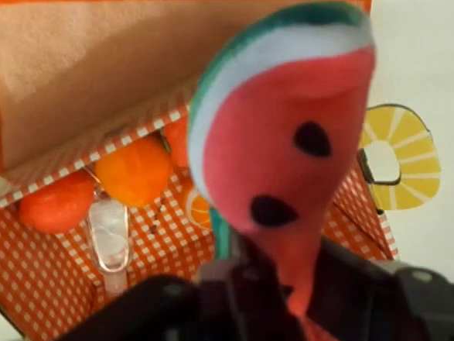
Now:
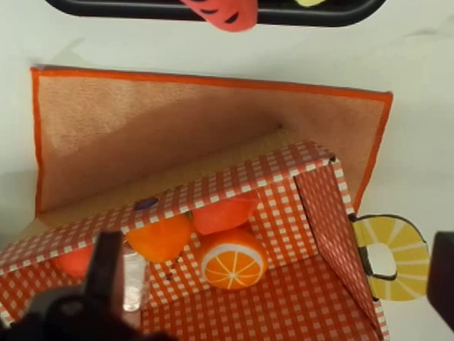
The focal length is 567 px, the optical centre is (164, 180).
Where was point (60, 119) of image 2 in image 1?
[12, 56]
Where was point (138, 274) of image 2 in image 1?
[118, 230]
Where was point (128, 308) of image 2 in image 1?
[110, 268]
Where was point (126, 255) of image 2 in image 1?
[101, 204]
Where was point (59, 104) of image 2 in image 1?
[9, 37]
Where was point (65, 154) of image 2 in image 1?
[22, 97]
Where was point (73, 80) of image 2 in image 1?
[20, 8]
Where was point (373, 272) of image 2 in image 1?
[375, 179]
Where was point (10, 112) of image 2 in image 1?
out of view
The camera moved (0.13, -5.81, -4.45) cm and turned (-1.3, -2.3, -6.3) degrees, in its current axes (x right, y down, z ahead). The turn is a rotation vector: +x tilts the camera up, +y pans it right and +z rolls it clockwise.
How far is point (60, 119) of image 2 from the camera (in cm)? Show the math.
Same point in image 1: (12, 56)
Lens distortion: small
With the camera's turn undone = (12, 56) rotated by (1.3, 2.3, 6.3) degrees = (50, 29)
Shift in y = 29 − 119 = -90 px
Pixels from centre = 29 − 180 = -151 px
Depth = (focal length × move down − pixels from centre × move ahead) ÷ shift = (567 × (-5.81) − (-151) × (-4.45)) ÷ (-90) = (-3294.27 − 671.95) ÷ (-90) = -3966.22 ÷ (-90) = 44.1 cm
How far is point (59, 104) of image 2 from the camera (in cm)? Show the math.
Same point in image 1: (9, 37)
Lens distortion: small
With the camera's turn undone = (9, 37) rotated by (1.3, 2.3, 6.3) degrees = (49, 10)
Shift in y = 10 − 104 = -94 px
Pixels from centre = 10 − 180 = -170 px
Depth = (focal length × move down − pixels from centre × move ahead) ÷ shift = (567 × (-5.81) − (-170) × (-4.45)) ÷ (-94) = (-3294.27 − 756.5) ÷ (-94) = -4050.77 ÷ (-94) = 43.1 cm
